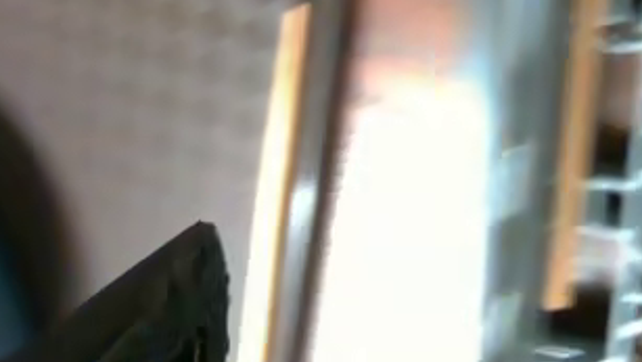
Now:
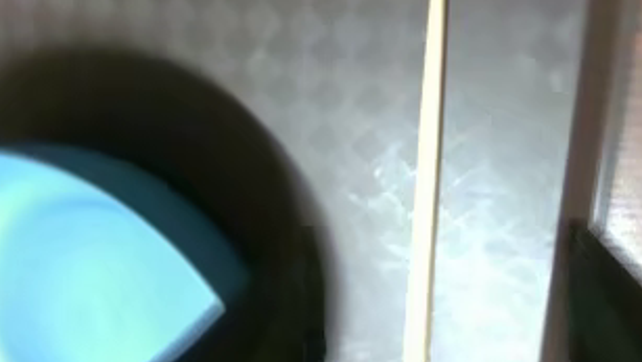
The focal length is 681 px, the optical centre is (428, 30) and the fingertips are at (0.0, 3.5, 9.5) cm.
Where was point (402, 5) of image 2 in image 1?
[153, 43]
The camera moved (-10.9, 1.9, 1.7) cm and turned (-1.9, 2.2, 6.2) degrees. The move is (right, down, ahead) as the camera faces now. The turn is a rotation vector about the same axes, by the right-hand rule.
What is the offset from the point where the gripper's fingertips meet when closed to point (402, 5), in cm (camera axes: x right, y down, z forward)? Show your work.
Same point in image 1: (153, 43)
Lens distortion: small
With the camera's turn undone = (153, 43) rotated by (1.9, -2.2, -6.2) degrees = (124, 52)
Parallax in x = 124 - 402 = -278 px
Pixels from centre = 124 - 428 = -304 px
Depth = (focal length · move right - pixels from centre · move ahead) / parallax = (681 · (-10.9) - (-304) · 1.7) / (-278) = (-7422.9 - (-516.8)) / (-278) = -6906.1 / (-278) = 24.8 cm
Right of the camera = (x - centre x) · depth / focal length = (402 - 428) · 24.8 / 681 = -0.9 cm
Down from the camera = (y - centre y) · depth / focal length = (5 - 30) · 24.8 / 681 = -0.9 cm
From the fingertips = (right, down, depth) - fingertips = (-0.9, -0.9, 24.8) - (0.0, 3.5, 9.5) = (-0.9, -4.4, 15.3) cm
Between the fingers? no
